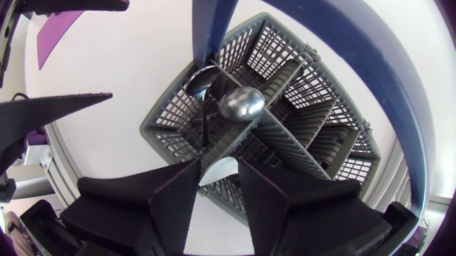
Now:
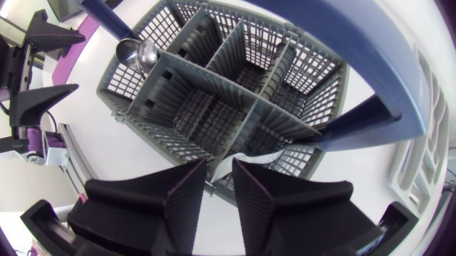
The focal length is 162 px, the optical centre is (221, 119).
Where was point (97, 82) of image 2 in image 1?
[97, 65]
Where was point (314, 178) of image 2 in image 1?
hidden
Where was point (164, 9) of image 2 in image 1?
[251, 27]
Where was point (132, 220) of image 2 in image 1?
on the gripper
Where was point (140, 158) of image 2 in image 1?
hidden
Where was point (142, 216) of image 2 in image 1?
on the gripper
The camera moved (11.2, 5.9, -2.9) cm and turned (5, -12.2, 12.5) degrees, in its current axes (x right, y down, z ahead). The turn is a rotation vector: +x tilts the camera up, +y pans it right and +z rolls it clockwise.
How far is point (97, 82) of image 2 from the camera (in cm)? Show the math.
Same point in image 1: (97, 65)
Lens distortion: too large to triangulate
Depth by eye ≈ 30.4 cm
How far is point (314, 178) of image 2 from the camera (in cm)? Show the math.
Same point in image 1: hidden, so can't triangulate
Depth by eye ≈ 19.8 cm
